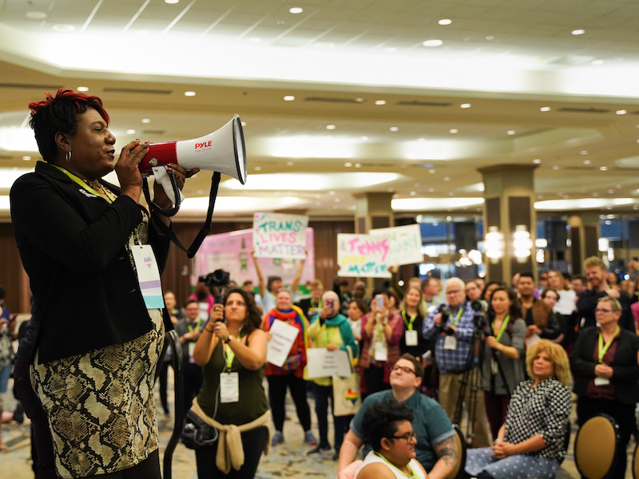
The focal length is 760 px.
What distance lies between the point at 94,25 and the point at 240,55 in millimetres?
1661

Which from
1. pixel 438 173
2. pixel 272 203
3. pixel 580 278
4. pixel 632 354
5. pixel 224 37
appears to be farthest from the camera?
pixel 272 203

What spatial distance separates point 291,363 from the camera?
24.8 feet

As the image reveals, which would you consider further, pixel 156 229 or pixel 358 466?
pixel 358 466

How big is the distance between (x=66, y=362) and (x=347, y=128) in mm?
11637

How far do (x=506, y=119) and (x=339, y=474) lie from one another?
830 cm

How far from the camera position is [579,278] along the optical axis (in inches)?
409

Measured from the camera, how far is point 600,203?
2657 centimetres

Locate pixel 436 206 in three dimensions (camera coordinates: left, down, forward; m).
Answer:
(-4.08, -1.15, 26.39)

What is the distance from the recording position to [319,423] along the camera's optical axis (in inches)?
283

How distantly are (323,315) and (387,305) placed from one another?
0.71 m

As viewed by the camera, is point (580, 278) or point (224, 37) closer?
point (224, 37)

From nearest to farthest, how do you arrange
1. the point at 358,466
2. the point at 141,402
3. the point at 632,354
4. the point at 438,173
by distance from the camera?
1. the point at 141,402
2. the point at 358,466
3. the point at 632,354
4. the point at 438,173

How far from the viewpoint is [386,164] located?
1527 cm

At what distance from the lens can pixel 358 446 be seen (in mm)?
3946

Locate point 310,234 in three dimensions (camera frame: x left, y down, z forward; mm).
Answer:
(224, -126, 18405)

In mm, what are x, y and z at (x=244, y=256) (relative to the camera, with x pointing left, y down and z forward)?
(1838, 418, 18388)

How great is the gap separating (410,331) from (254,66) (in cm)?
349

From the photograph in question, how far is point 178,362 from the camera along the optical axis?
232 centimetres

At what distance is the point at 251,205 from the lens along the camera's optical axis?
79.4 feet

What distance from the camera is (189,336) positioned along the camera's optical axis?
8196mm

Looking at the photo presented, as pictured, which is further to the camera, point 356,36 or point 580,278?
point 580,278

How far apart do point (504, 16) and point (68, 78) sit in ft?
14.8
